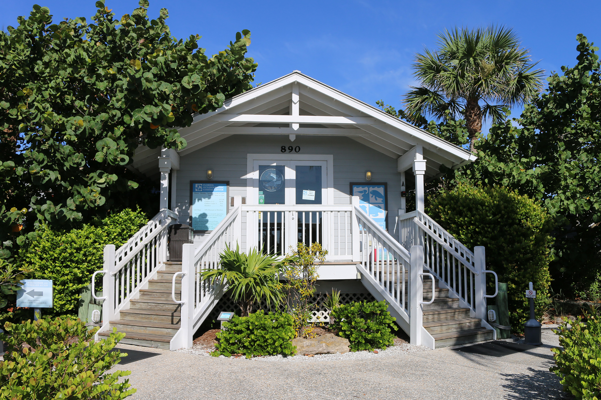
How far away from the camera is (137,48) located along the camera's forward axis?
7.08 m

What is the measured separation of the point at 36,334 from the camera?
113 inches

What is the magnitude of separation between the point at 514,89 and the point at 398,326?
8.74 m

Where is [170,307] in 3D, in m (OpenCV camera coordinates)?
(-1.97, 1.63, 6.32)

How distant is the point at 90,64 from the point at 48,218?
259 centimetres

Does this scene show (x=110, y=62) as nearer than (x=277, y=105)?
Yes

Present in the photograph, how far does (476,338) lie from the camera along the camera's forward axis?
6.29m

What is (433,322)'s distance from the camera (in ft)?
20.4

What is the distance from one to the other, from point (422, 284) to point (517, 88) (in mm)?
8843

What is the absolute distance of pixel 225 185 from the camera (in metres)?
8.80

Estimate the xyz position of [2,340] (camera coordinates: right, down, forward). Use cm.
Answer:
(-201, 95, 283)

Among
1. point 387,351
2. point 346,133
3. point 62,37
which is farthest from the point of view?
point 346,133

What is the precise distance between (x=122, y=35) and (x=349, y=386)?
21.1ft

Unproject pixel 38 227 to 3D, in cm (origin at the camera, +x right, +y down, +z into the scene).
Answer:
(-411, 43, 656)

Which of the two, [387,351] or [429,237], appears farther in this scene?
[429,237]

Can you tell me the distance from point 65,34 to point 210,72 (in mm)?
2400

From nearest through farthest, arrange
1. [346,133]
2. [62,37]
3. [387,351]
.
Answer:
[387,351] → [62,37] → [346,133]

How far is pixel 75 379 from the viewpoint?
2371 mm

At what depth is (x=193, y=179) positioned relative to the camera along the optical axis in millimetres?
8781

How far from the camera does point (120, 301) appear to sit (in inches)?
255

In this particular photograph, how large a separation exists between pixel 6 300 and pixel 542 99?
10618 millimetres

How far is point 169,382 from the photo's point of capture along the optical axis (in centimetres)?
427
